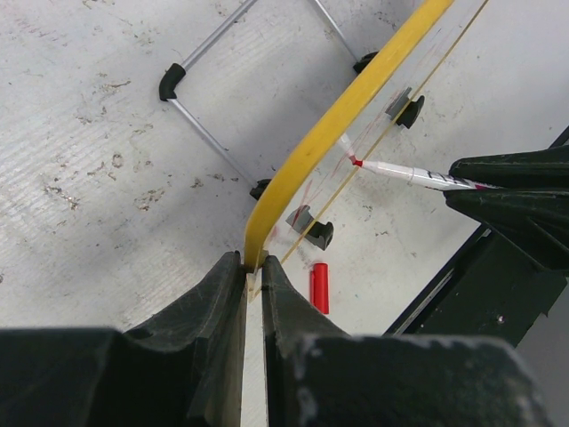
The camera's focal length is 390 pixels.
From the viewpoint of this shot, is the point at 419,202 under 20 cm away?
No.
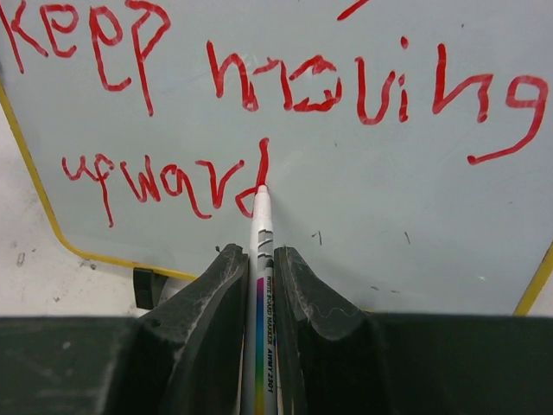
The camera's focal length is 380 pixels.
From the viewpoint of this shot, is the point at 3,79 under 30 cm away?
Yes.
